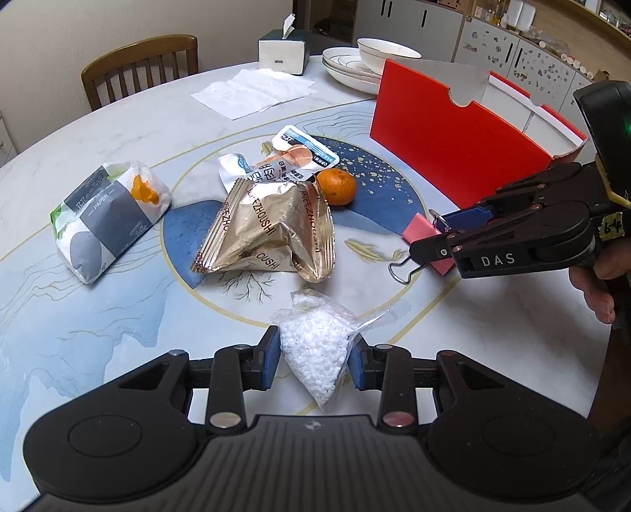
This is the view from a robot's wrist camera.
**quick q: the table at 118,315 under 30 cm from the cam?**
Yes

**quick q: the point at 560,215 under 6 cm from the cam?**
No

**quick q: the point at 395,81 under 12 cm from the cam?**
No

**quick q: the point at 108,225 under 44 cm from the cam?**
Yes

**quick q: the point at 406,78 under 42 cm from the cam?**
Yes

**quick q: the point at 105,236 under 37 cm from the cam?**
Yes

